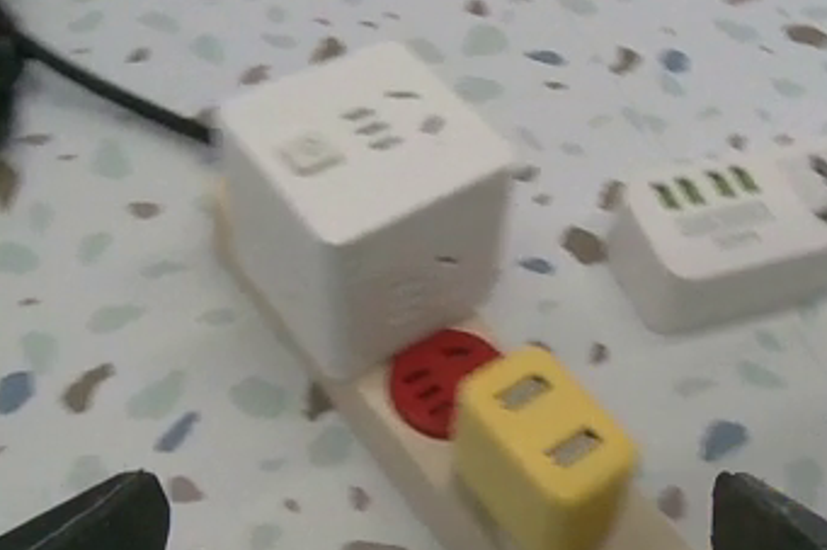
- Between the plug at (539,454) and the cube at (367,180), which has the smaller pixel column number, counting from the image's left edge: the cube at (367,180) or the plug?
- the cube
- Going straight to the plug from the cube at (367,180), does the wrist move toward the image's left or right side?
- right
